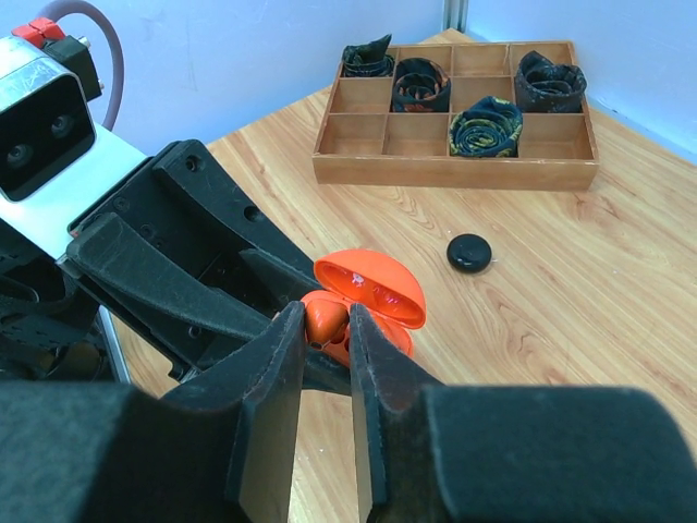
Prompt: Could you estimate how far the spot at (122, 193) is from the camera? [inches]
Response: 6.7 in.

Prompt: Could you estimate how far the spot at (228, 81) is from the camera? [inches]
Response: 25.6 in.

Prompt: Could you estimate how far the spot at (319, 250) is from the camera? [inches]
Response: 20.6 in.

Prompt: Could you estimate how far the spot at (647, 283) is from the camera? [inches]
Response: 17.5 in.

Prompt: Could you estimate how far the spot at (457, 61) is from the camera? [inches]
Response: 26.0 in.

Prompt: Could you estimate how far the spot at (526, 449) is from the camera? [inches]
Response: 1.2 in.

